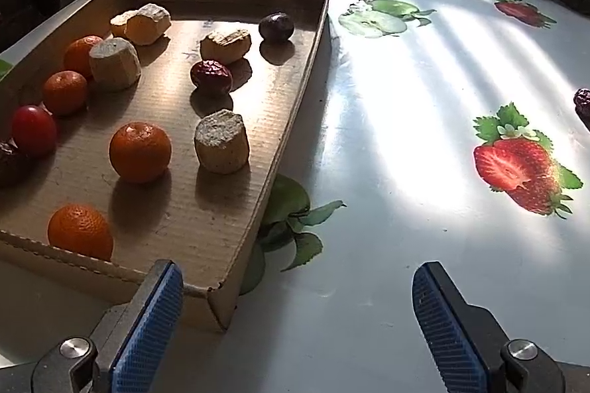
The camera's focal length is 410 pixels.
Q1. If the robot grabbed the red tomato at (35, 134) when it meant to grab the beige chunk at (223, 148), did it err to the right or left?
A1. left

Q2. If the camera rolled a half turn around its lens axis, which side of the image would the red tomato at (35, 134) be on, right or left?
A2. right

